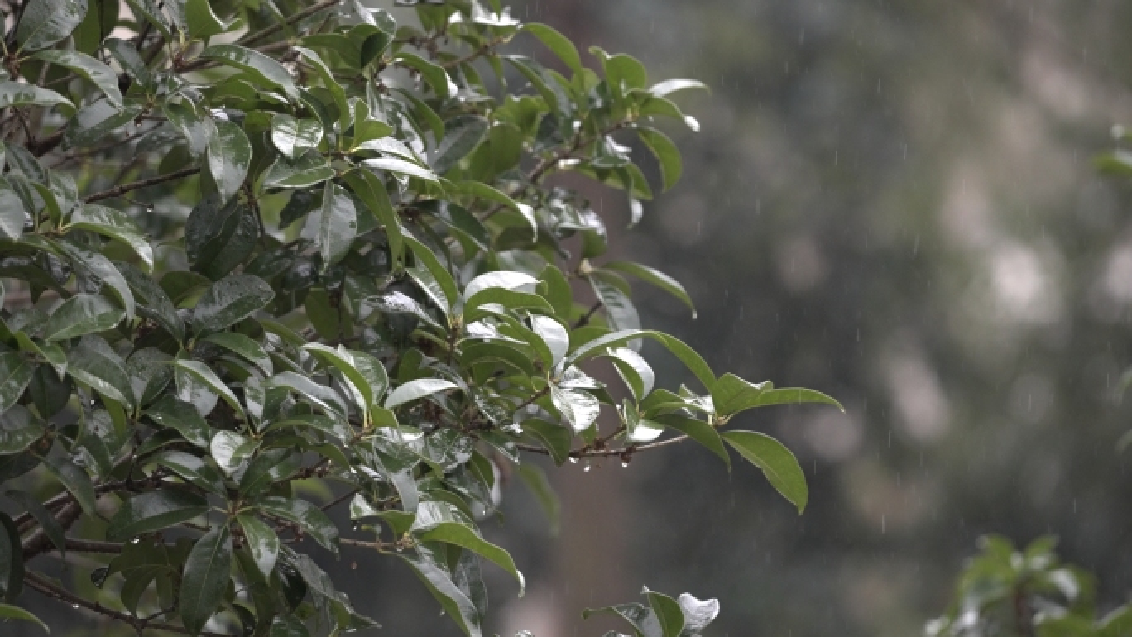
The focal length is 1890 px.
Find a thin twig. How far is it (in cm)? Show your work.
Pixel: (604, 450)
Opposite edges: (520, 450), (687, 439)
Size in the image = √((687 − 520)² + (450 − 439)²) = 167 px
Physical size ≈ 11.6 cm
Distance from the camera = focal length × physical size / size in the image = 1890 × 11.6 / 167 = 131.3 cm
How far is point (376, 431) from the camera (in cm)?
117.7
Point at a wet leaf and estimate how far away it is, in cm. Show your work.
Pixel: (475, 546)
Opposite edges: (434, 526), (525, 584)
Size in the image = √((525 − 434)² + (584 − 526)²) = 108 px
Physical size ≈ 6.8 cm
Distance from the camera = focal length × physical size / size in the image = 1890 × 6.8 / 108 = 119.0 cm
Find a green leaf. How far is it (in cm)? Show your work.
Pixel: (644, 333)
Opposite edges: (578, 346), (710, 368)
Size in the image = √((710 − 578)² + (368 − 346)²) = 134 px
Physical size ≈ 8.9 cm
Distance from the camera = focal length × physical size / size in the image = 1890 × 8.9 / 134 = 125.5 cm
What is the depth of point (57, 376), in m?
1.166
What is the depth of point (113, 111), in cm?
123.4
